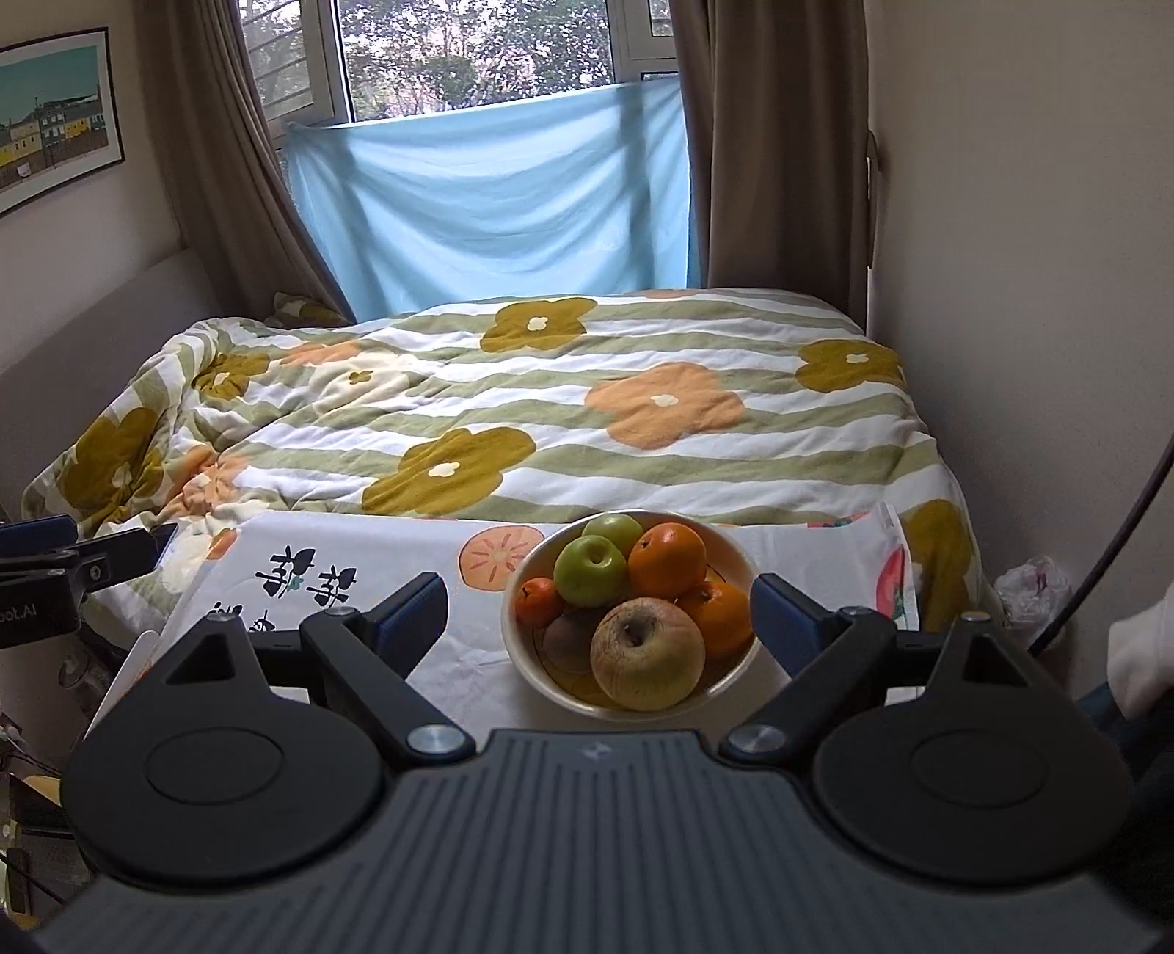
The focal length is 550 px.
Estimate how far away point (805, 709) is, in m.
0.06
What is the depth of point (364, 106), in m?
1.38
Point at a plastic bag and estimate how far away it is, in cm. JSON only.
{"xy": [1033, 591], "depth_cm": 63.2}
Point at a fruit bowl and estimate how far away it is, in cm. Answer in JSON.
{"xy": [577, 693], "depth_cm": 35.4}
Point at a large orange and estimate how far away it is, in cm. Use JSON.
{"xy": [666, 561], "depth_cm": 37.4}
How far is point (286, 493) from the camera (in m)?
0.92
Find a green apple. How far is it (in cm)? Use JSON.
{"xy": [588, 568], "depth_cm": 38.0}
